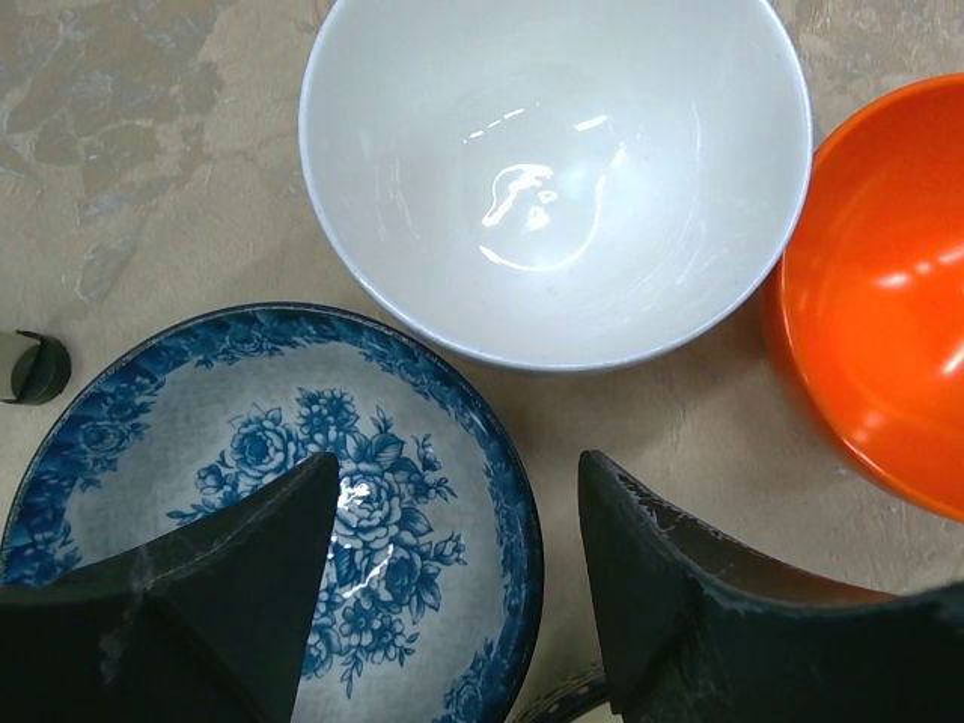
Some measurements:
> Along the approach direction, how far must the gripper still advance to reach the blue bowl at x=286, y=439? Answer in cm. Digits only.
1.8
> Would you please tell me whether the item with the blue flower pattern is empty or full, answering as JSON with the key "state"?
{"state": "empty"}
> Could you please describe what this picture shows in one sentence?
A dark two-fingered gripper is above a beige surface that holds a white bowl, an orange bowl and a dish with a blue floral pattern.
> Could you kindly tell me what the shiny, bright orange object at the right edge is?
It is a bowl.
> The blue bowl at x=286, y=439, left or right of the fingertips, and how much? Answer in cm. Digits only. Positive means right.
-5.1
